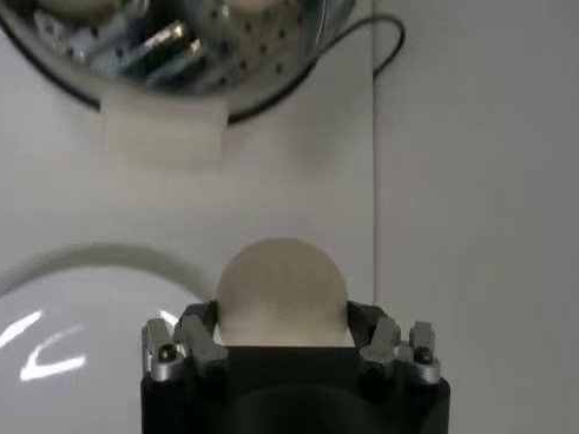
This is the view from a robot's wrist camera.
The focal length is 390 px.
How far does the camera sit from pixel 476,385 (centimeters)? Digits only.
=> 54.2
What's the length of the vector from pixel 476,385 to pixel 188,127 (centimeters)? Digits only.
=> 51.9
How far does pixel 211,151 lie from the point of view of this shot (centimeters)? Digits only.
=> 27.1
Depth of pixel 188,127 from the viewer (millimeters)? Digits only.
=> 260
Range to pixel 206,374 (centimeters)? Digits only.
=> 14.1
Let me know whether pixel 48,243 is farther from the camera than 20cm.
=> yes
